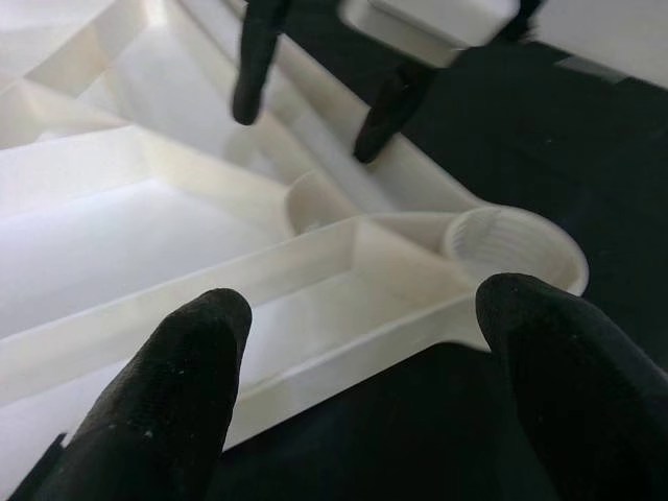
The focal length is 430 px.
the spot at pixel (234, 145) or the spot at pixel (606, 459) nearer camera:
The spot at pixel (606, 459).
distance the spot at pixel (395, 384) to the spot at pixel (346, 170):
0.122 m.
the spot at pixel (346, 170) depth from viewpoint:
0.242 m.
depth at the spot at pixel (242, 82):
0.208 m.
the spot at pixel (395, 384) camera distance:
0.178 m.
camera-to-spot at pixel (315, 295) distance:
0.189 m.
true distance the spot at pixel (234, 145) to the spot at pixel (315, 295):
0.124 m.
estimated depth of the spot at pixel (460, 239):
0.177 m.
